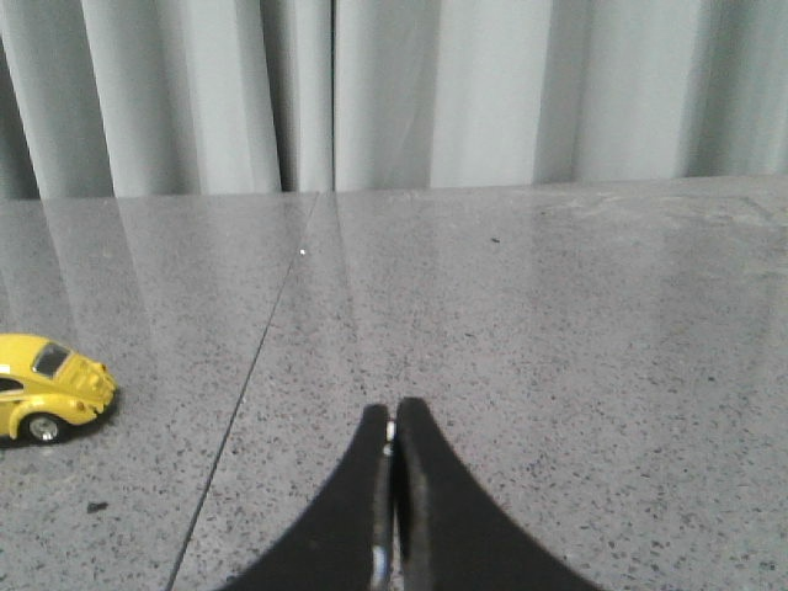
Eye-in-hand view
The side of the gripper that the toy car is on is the left.
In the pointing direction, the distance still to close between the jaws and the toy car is fourteen centimetres.
